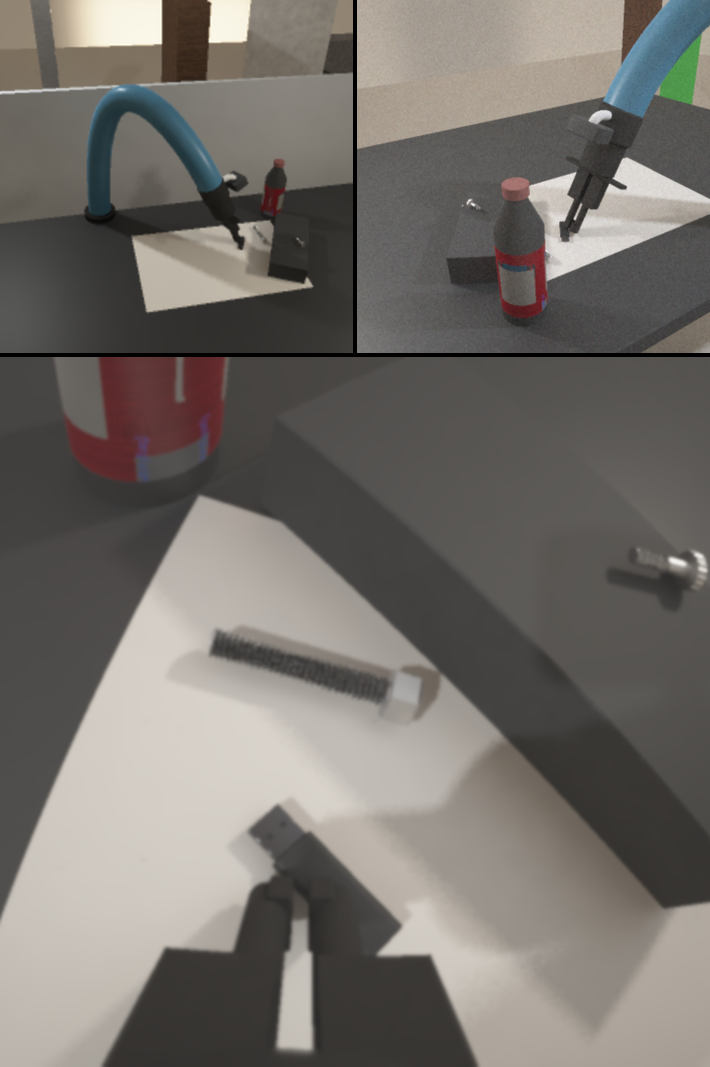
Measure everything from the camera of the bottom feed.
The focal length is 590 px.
How should the jaws travel relative to themselves to get to the USB stick? Answer in a sentence. I'd say 0.2 inches to the right, 0.4 inches up and 0.2 inches forward.
sideways offset the bolt at (355, 685) vs gripper
Tell me briefly. It comes to 0.7 inches to the right.
To aim straight at the bolt at (355, 685), how far up or down in the gripper frame should the gripper travel? Tell me briefly. The bolt at (355, 685) is 2.4 inches up.
